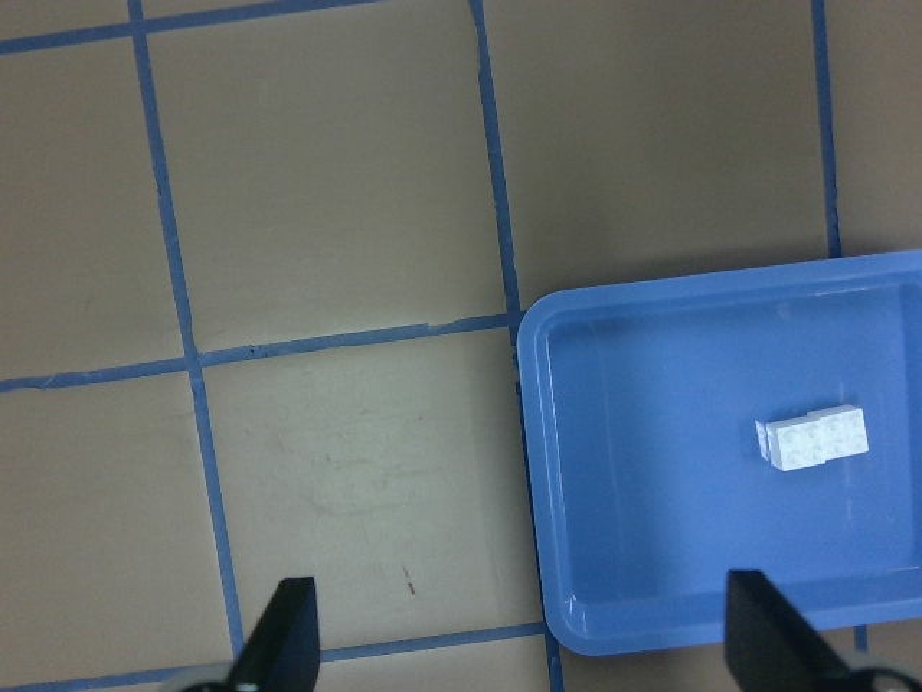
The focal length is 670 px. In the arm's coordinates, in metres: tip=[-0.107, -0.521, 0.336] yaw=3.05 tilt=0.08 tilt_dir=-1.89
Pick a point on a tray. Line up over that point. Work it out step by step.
Tray: at (651, 378)
Spot straight below the gripper: (476, 409)
Gap right in the picture ≈ 0.132 m
Gap up in the picture ≈ 0.021 m
Picture right, in the arm's axes = (cos(yaw), sin(yaw)) = (cos(3.05), sin(3.05)) = (-0.996, 0.091)
Picture up, in the arm's axes = (-sin(yaw), cos(yaw)) = (-0.091, -0.996)
Move = gap right × picture right + gap up × picture up = 0.132 × (-0.996, 0.091) + 0.021 × (-0.091, -0.996) = (-0.133, -0.009) m
Goal = tip + move = (-0.107, -0.521) + (-0.133, -0.009) = (-0.240, -0.530) m
Distance to move = √((-0.133)² + (-0.009)²) = 0.133 m
Lined up already (within 0.02 m)? 0.133 ≥ 0.02, so no
